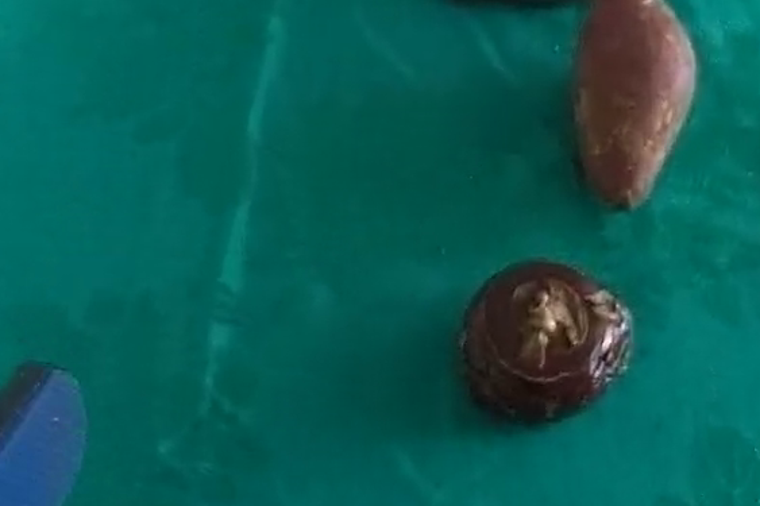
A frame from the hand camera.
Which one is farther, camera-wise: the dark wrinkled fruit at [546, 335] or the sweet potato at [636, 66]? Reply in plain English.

Of the dark wrinkled fruit at [546, 335] and the sweet potato at [636, 66], the camera is farther from the sweet potato.

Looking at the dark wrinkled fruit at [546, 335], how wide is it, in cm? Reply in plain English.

A gripper closing on the dark wrinkled fruit at [546, 335] needs an opening of about 4.2cm.

